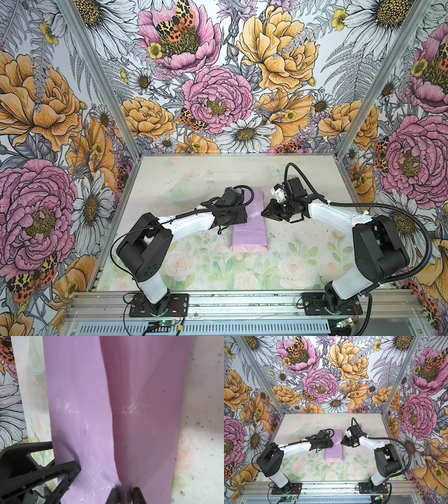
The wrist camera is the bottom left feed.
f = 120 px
The lateral shift required before the jaws line up with the paper near <76, 383> is 3.8 cm left.
The paper near <76, 383> lies ahead of the gripper tips, along the gripper axis, by 4.2 cm.
Aligning the fingers with the paper near <76, 383>, as seen in the wrist camera, takes a vertical move of 7.0 cm up.
